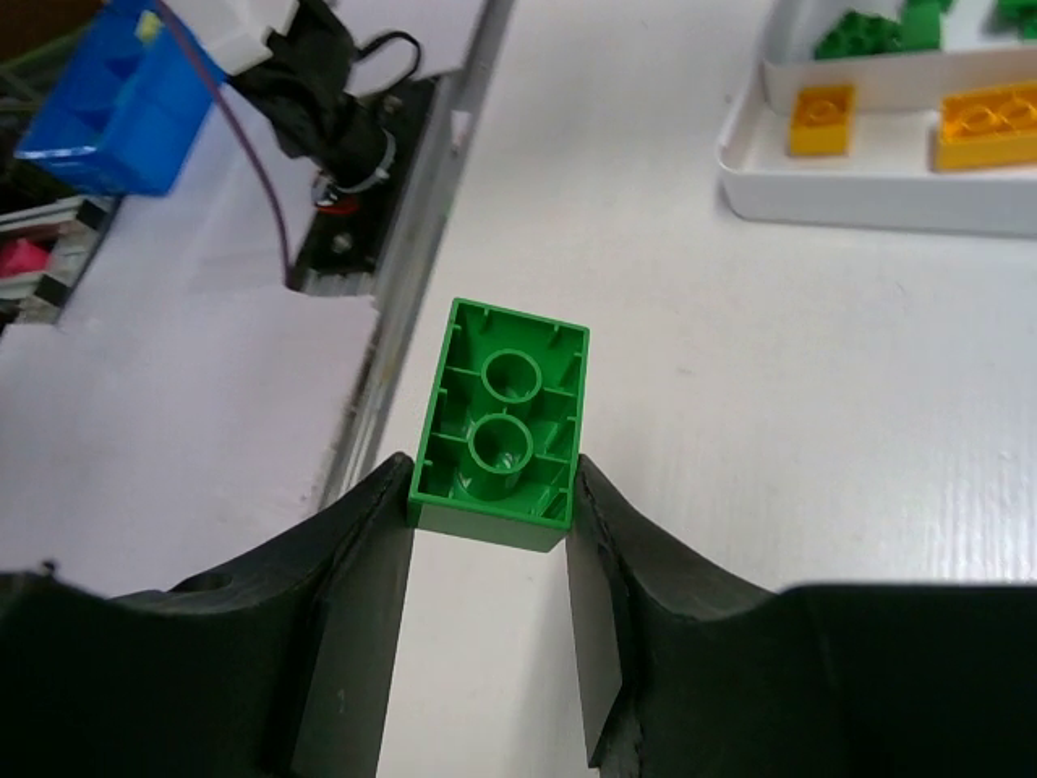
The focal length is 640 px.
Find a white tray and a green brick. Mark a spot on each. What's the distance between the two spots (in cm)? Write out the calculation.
White tray: pixel (883, 185), depth ~ 31.2 cm
Green brick: pixel (495, 474), depth ~ 12.4 cm
Difference across the image ~ 22.1 cm
Depth difference = 31.2 - 12.4 = 18.8 cm
Straight-line distance = sqrt(difference across the image**2 + depth difference**2) = sqrt(22.1**2 + 18.8**2) = 29.0 cm
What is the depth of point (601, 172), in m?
0.448
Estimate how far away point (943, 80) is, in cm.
33.3
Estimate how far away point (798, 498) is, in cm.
30.7
